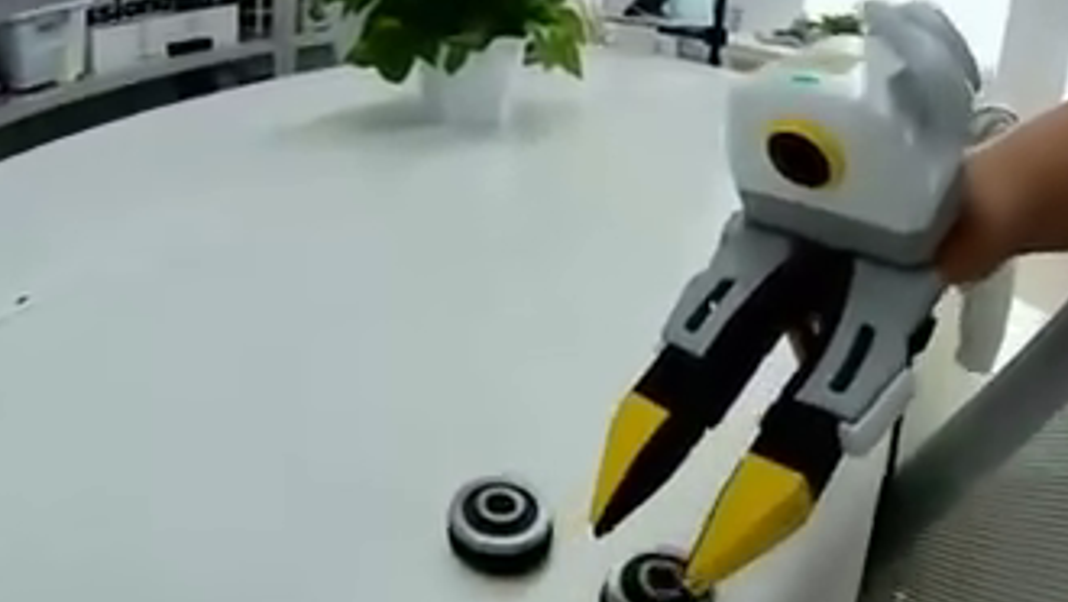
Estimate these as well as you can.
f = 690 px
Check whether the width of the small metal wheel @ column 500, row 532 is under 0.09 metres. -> Yes.
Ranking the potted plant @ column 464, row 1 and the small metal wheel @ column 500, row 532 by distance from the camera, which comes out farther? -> My answer is the potted plant.
